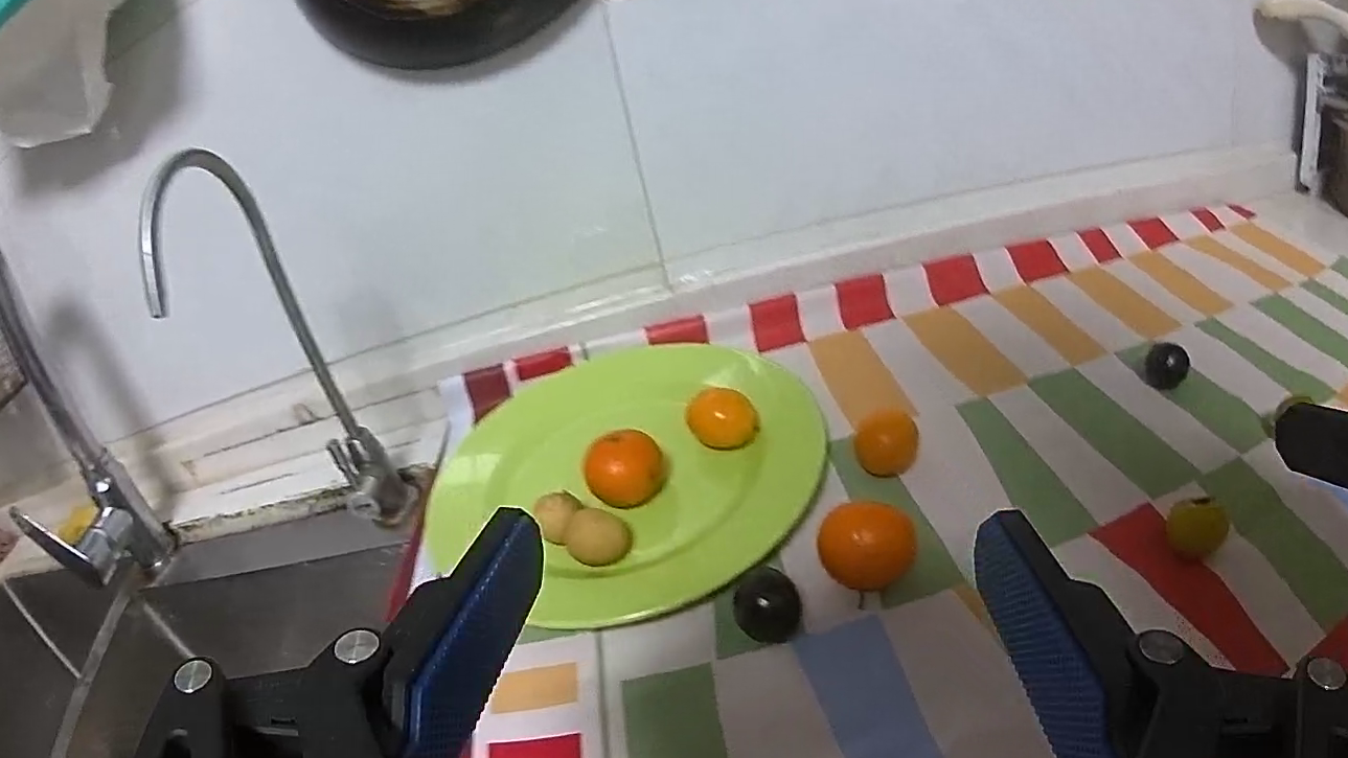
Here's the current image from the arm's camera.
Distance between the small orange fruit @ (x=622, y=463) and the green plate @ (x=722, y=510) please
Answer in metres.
0.052 m

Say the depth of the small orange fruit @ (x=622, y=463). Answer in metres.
0.300 m

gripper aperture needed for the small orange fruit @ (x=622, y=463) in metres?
0.040 m

